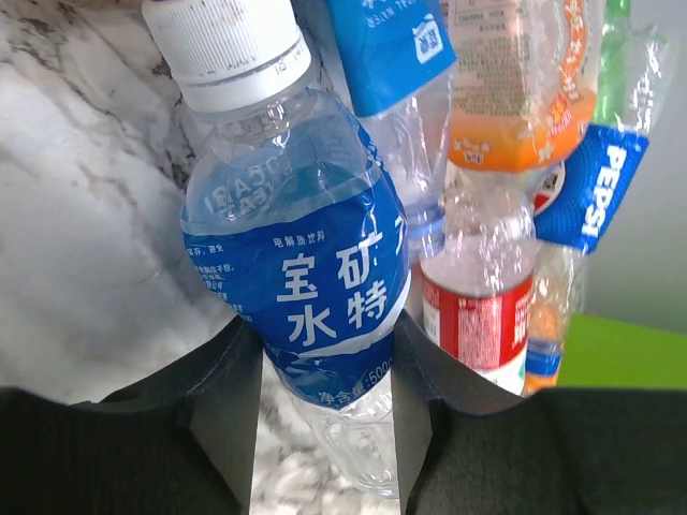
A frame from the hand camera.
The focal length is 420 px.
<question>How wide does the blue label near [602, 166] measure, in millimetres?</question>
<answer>I'd put it at 40 millimetres.</answer>
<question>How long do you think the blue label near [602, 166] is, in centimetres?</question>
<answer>Best guess, 7.4 centimetres.</answer>
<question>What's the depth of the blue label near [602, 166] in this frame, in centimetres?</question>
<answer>Roughly 25.1 centimetres from the viewpoint.</answer>
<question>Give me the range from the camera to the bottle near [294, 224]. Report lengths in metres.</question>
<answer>Looks like 0.096 metres.</answer>
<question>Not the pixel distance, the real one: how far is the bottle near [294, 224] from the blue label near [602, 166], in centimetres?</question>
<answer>Around 23.2 centimetres.</answer>
